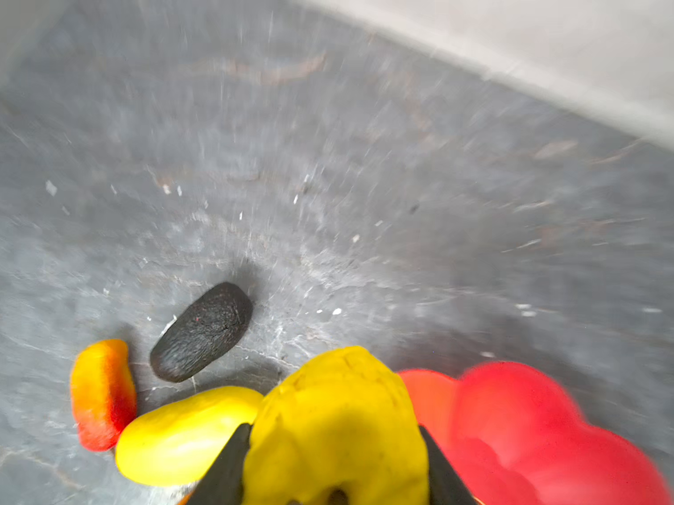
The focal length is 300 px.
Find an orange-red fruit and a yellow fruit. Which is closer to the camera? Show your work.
Orange-red fruit: at (101, 379), depth ≈ 24.7 cm
Yellow fruit: at (336, 461), depth ≈ 6.9 cm
Depths: 6.9 < 24.7
Closer: yellow fruit
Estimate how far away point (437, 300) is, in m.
0.277
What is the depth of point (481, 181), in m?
0.302
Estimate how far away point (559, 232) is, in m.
0.287
